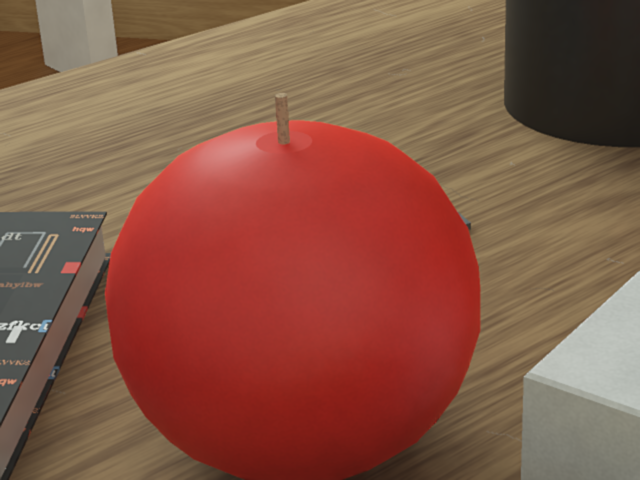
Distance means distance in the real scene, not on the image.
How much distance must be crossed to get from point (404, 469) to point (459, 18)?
1.031ft

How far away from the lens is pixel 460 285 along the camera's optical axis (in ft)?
0.879

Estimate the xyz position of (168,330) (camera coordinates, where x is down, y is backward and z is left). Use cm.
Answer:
(1.7, -25.7, 2.9)

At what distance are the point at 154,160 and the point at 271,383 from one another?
0.212m

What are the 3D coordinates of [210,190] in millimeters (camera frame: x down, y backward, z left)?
(-10, -262, 22)

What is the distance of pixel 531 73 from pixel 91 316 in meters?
0.179

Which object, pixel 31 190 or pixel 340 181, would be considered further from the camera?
pixel 31 190

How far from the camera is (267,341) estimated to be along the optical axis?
25.0cm

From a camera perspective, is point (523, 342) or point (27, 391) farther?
point (523, 342)

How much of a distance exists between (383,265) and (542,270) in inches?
5.03

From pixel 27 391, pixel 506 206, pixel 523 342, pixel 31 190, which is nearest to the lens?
pixel 27 391

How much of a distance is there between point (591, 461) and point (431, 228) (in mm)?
56

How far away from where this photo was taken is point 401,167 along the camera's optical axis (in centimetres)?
27.3

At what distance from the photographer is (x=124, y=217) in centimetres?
41.4

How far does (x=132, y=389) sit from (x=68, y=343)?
7.7 cm

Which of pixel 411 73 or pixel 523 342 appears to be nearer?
pixel 523 342

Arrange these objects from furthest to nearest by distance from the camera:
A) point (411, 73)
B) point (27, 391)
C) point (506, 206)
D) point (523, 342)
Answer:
point (411, 73) > point (506, 206) > point (523, 342) > point (27, 391)

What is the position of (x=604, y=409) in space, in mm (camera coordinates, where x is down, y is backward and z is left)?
(29, -231, -49)

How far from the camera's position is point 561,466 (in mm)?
243

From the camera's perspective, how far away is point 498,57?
526 millimetres

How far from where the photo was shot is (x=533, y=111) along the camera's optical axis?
45.7 cm

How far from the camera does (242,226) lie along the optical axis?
0.834 ft

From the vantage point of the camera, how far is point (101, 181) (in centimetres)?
43.9
